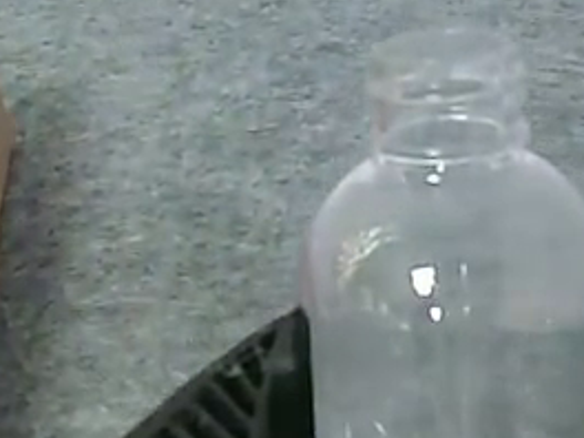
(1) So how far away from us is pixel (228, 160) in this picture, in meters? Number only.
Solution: 0.357
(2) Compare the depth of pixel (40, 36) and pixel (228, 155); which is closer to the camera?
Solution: pixel (228, 155)
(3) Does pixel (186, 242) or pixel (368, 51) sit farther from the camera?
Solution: pixel (368, 51)
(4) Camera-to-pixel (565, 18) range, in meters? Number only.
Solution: 0.398
